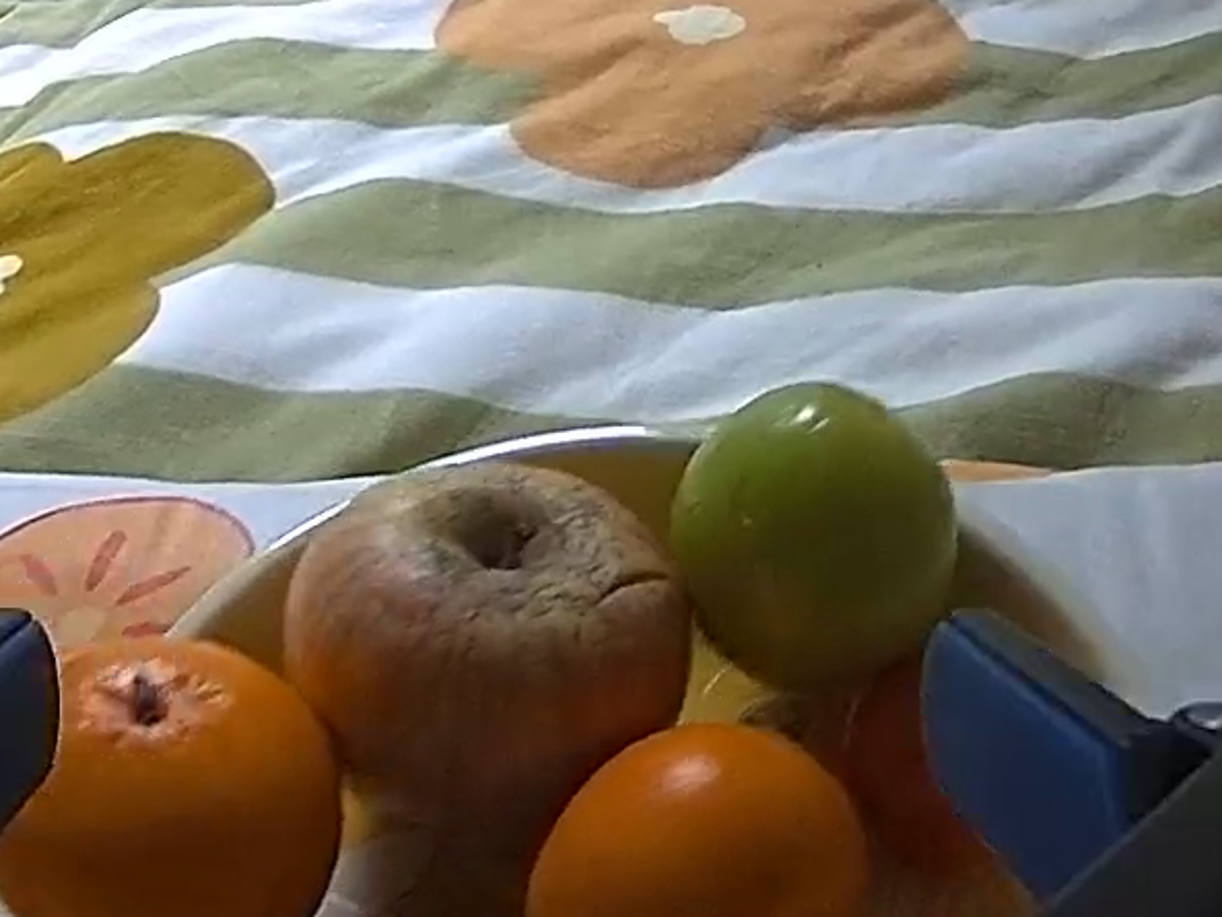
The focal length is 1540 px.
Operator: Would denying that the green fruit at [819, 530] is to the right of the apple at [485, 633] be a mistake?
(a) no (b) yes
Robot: (b)
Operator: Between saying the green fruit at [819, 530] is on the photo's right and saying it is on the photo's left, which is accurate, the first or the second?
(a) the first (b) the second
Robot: (a)
